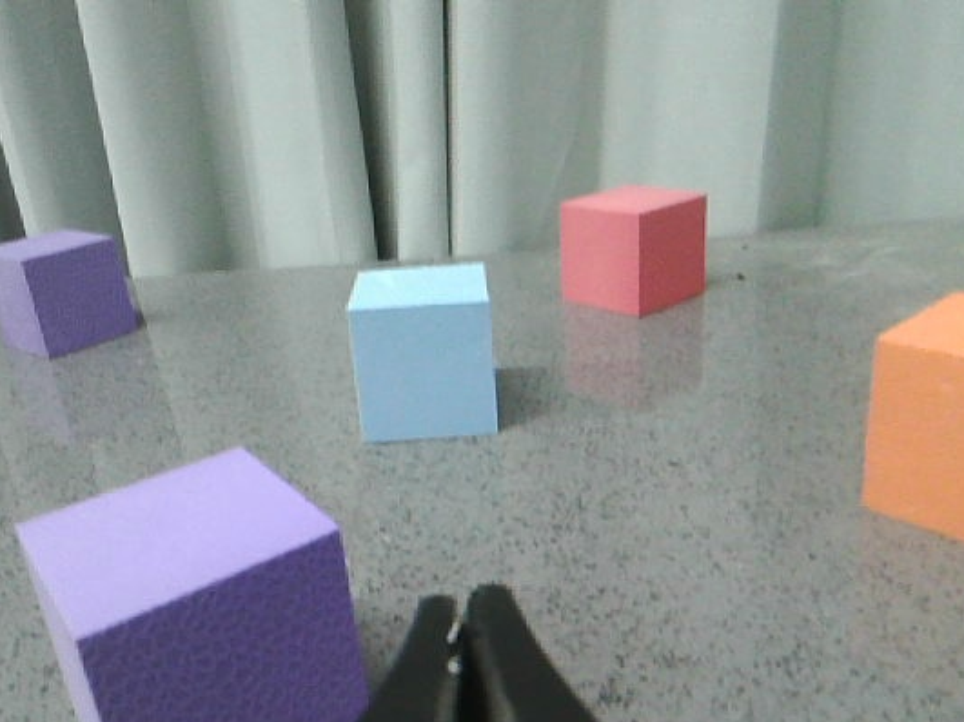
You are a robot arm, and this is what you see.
Query: To separate the orange block @ [957, 394] from the gripper, is it good advice to move the orange block @ [957, 394] toward the camera image's left?
Result: No
Query: In pixel coordinates, is x of the pale blue block @ [420, 318] minus x of the orange block @ [957, 394] positive or negative?
Result: Negative
